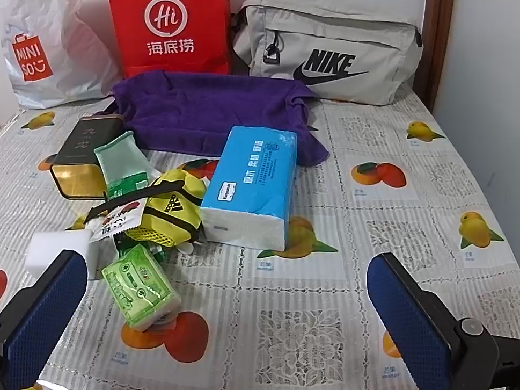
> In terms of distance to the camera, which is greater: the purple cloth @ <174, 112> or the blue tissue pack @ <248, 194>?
The purple cloth is the more distant one.
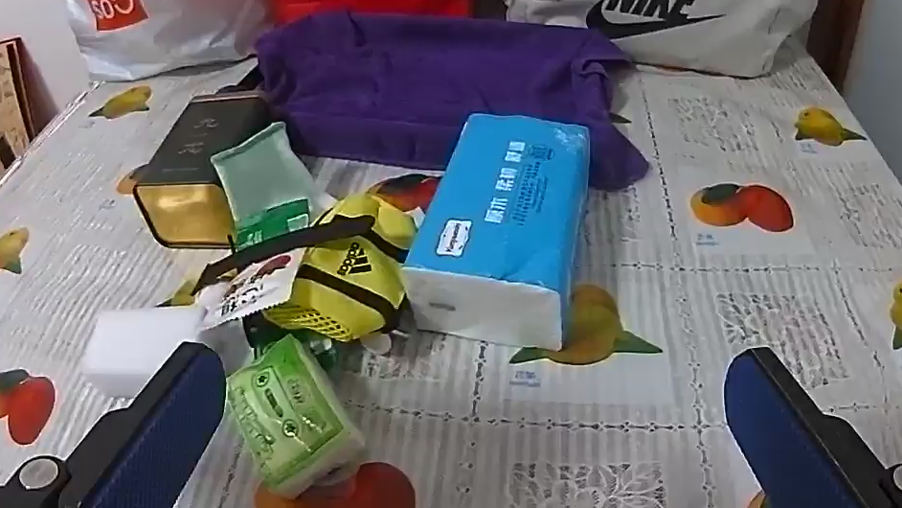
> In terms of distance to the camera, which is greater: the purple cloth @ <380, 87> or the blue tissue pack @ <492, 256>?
The purple cloth is the more distant one.
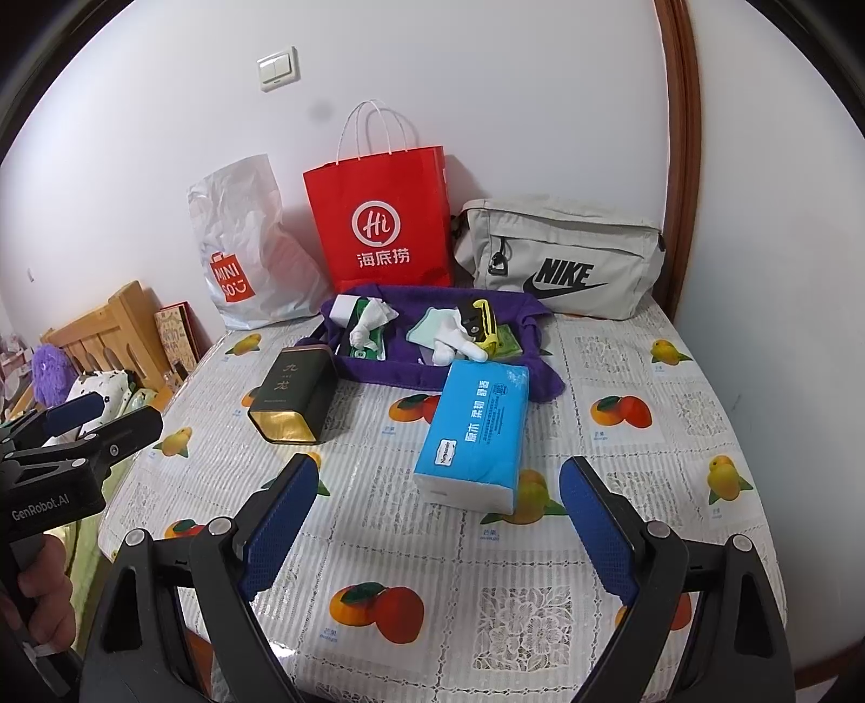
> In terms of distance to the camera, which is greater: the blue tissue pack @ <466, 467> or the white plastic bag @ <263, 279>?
The white plastic bag is the more distant one.
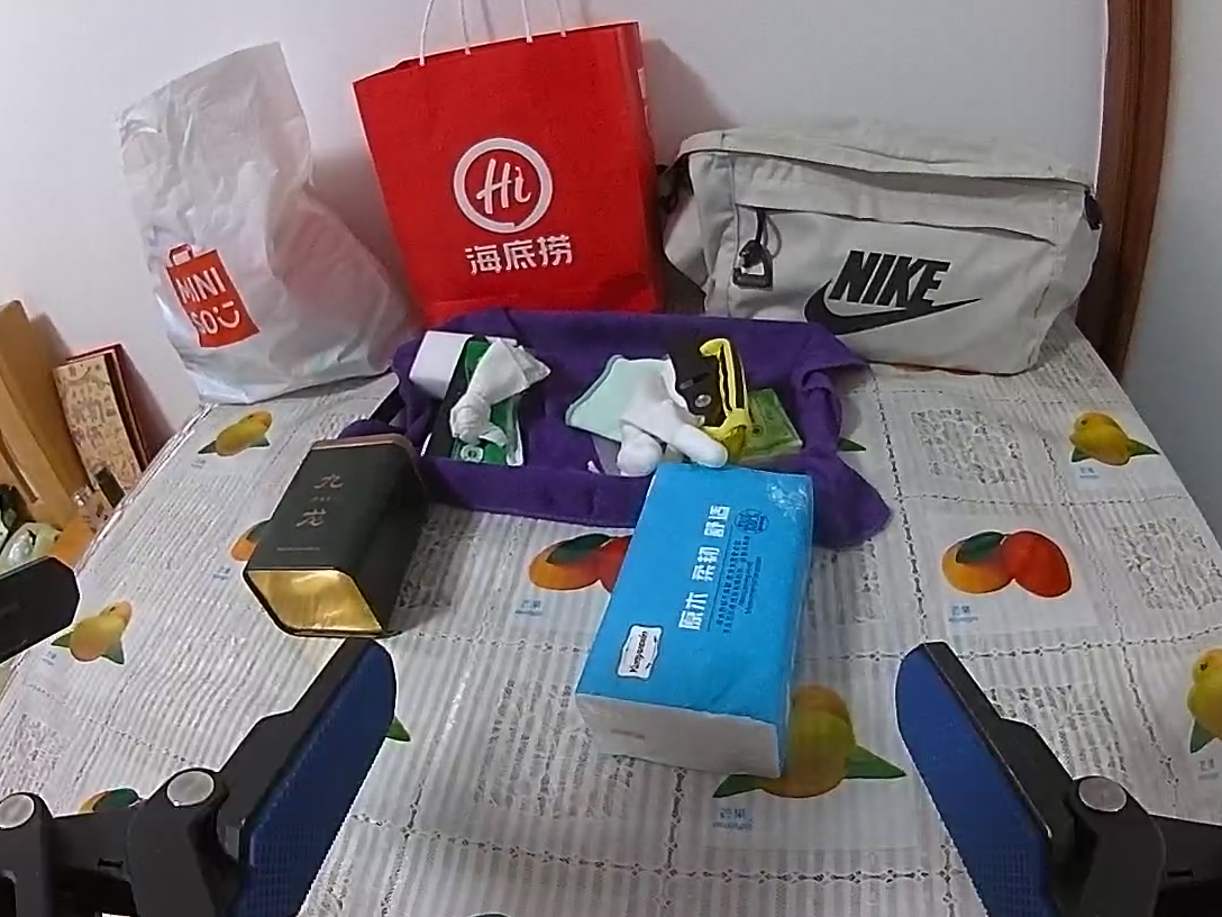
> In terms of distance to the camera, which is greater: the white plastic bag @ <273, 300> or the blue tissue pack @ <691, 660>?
The white plastic bag is the more distant one.
